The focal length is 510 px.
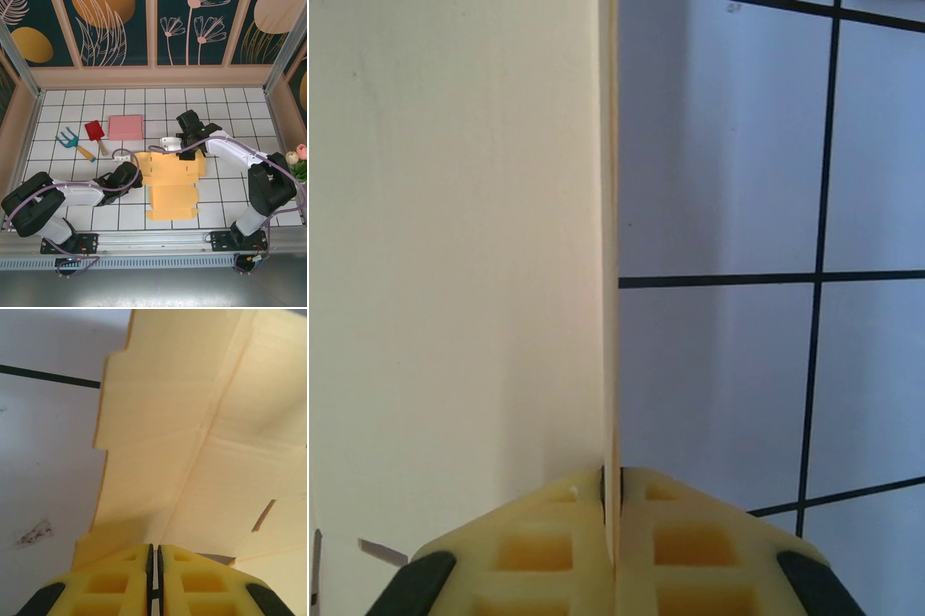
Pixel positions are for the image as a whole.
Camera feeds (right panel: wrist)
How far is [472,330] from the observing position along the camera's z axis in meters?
0.150

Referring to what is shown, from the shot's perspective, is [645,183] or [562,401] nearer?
[562,401]

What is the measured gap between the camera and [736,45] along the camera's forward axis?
0.593 ft

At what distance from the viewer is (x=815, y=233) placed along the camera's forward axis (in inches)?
8.02

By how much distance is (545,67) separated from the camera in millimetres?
144

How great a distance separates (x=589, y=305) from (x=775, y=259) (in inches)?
3.41

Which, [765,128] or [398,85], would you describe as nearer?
[398,85]

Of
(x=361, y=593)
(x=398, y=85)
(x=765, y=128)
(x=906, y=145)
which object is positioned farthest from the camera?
(x=906, y=145)

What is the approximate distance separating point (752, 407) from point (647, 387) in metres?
0.048

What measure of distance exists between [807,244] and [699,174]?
0.055 meters

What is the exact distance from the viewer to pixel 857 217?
210 mm

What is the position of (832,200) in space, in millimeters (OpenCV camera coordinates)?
(86, -43, 204)

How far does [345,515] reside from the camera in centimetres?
16.0

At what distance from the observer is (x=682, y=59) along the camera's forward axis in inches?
6.88

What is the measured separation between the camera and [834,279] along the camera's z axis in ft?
0.690

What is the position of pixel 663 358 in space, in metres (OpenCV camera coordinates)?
(0.017, 0.019, 0.189)

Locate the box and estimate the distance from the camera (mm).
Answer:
(423, 257), 146 mm

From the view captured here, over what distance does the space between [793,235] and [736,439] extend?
3.32 inches
